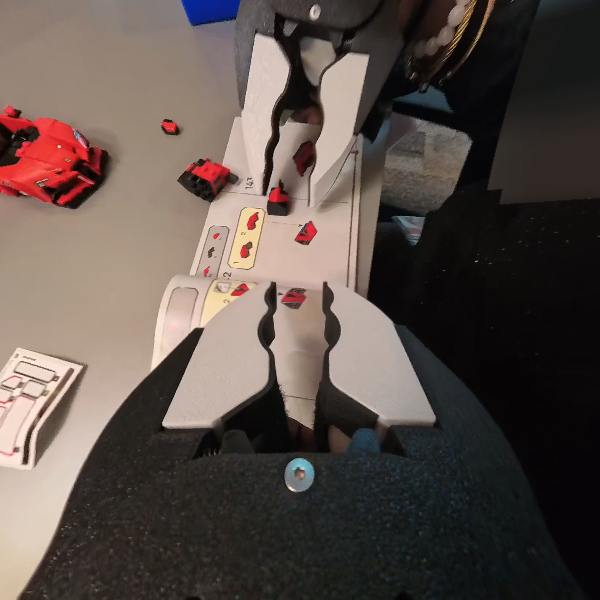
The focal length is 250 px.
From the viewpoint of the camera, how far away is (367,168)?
0.753 feet

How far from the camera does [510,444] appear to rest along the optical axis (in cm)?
16.2

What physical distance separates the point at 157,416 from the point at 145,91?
0.340 metres

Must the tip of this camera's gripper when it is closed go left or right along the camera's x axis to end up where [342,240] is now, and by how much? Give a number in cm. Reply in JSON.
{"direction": "right", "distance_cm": 3.5}

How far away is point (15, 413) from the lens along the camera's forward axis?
16.1 centimetres

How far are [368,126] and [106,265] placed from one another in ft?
0.851

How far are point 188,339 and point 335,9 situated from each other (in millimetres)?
193

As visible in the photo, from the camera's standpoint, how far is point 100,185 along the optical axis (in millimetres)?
223

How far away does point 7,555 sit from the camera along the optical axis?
141 millimetres

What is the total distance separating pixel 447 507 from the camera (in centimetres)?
4.5

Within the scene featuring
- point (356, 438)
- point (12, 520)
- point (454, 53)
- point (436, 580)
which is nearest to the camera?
point (436, 580)

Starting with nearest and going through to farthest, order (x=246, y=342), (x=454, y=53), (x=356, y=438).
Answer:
(x=356, y=438)
(x=246, y=342)
(x=454, y=53)

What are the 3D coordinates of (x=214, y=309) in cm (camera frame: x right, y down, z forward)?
(-5.5, 0.6, 16.2)

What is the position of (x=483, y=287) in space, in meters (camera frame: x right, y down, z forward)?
(0.145, -0.010, 0.199)

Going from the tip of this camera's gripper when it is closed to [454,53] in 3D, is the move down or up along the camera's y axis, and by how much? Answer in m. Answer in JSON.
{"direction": "up", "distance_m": 0.190}

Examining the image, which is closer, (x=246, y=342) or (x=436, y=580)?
(x=436, y=580)

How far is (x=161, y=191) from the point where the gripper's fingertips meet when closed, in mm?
168

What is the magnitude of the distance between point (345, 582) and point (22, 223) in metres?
0.313

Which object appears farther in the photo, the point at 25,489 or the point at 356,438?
the point at 25,489

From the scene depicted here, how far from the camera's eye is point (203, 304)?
0.162 meters

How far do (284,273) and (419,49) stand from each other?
21.3cm

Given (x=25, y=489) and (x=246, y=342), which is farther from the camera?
(x=25, y=489)

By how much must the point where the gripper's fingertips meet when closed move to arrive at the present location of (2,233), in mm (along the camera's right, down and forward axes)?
(-244, -46, 62)

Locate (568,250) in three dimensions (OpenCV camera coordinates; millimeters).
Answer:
(166, -31, 156)

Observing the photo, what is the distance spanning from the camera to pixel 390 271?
0.877 feet

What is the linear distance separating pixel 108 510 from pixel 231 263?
0.540 feet

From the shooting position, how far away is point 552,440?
0.146 metres
